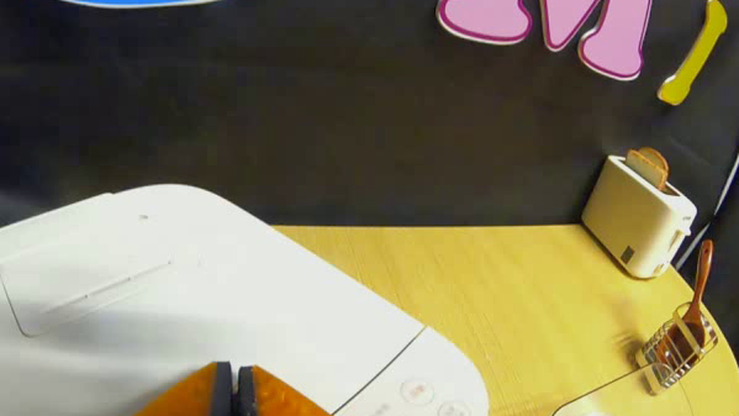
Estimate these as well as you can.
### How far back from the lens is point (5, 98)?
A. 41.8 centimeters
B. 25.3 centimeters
B

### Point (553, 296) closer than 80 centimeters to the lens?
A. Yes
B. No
A

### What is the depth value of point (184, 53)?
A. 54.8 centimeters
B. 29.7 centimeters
B

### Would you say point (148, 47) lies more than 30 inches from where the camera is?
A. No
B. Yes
A

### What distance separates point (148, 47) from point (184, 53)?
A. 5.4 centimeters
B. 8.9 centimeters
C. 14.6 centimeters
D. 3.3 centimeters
D

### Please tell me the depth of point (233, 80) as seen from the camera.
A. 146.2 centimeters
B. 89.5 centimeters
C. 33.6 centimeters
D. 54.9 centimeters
C

